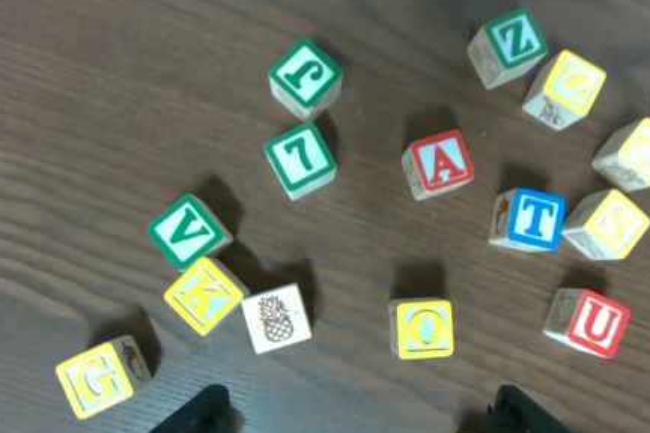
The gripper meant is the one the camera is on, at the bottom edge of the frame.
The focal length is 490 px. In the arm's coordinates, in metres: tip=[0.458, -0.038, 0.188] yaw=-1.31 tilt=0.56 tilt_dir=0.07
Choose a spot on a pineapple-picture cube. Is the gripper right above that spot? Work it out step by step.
Pineapple-picture cube: at (274, 313)
Where the gripper would land: (315, 329)
Offset right in the image ≈ -0.022 m
Offset up in the image ≈ 0.010 m
Image right, in the arm's axes = (cos(yaw), sin(yaw)) = (cos(-1.31), sin(-1.31)) = (0.258, -0.966)
Image up, in the arm's axes = (-sin(yaw), cos(yaw)) = (0.966, 0.258)
Move = offset right * image right + offset up * image up = -0.022 * (0.258, -0.966) + 0.010 * (0.966, 0.258) = (0.004, 0.024) m
Target = tip + move = (0.458, -0.038) + (0.004, 0.024) = (0.462, -0.014) m
Distance to move = sqrt(0.004^2 + 0.024^2) = 0.024 m
Lined up (within 0.02 m)? 0.024 >= 0.02, so no
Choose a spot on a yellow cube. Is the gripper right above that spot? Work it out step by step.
Yellow cube: at (605, 226)
Where the gripper would land: (315, 329)
Offset right in the image ≈ 0.162 m
Offset up in the image ≈ 0.059 m
Image right, in the arm's axes = (cos(yaw), sin(yaw)) = (cos(-1.31), sin(-1.31)) = (0.258, -0.966)
Image up, in the arm's axes = (-sin(yaw), cos(yaw)) = (0.966, 0.258)
Move = offset right * image right + offset up * image up = 0.162 * (0.258, -0.966) + 0.059 * (0.966, 0.258) = (0.099, -0.141) m
Target = tip + move = (0.458, -0.038) + (0.099, -0.141) = (0.557, -0.179) m
Distance to move = sqrt(0.099^2 + (-0.141)^2) = 0.172 m
Lined up (within 0.02 m)? 0.172 >= 0.02, so no
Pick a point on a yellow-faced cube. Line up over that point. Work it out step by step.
Yellow-faced cube: at (205, 295)
Where the gripper would land: (315, 329)
Offset right in the image ≈ -0.058 m
Offset up in the image ≈ 0.020 m
Image right, in the arm's axes = (cos(yaw), sin(yaw)) = (cos(-1.31), sin(-1.31)) = (0.258, -0.966)
Image up, in the arm's axes = (-sin(yaw), cos(yaw)) = (0.966, 0.258)
Move = offset right * image right + offset up * image up = -0.058 * (0.258, -0.966) + 0.020 * (0.966, 0.258) = (0.004, 0.061) m
Target = tip + move = (0.458, -0.038) + (0.004, 0.061) = (0.462, 0.023) m
Distance to move = sqrt(0.004^2 + 0.061^2) = 0.061 m
Lined up already (within 0.02 m)? 0.061 >= 0.02, so no
